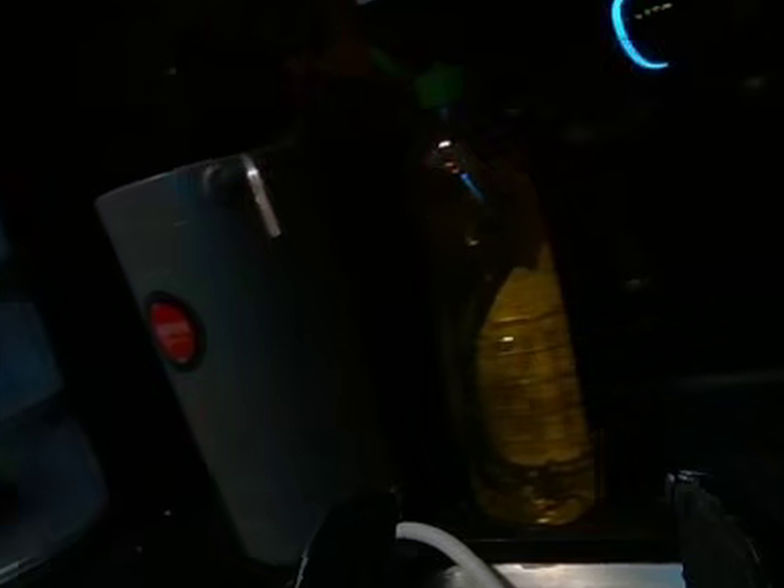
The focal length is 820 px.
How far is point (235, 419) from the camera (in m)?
0.456
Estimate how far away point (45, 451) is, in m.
0.592
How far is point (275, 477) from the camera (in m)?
0.464
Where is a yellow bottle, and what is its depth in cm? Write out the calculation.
Location: (504, 326)
Edge pixels: (452, 76), (540, 524)
Size in the image = √((540 − 452)² + (524 − 76)²) = 457 px
Physical size ≈ 25.2 cm
Depth = focal length × physical size / size in the image = 820 × 25.2 / 457 = 45.2 cm
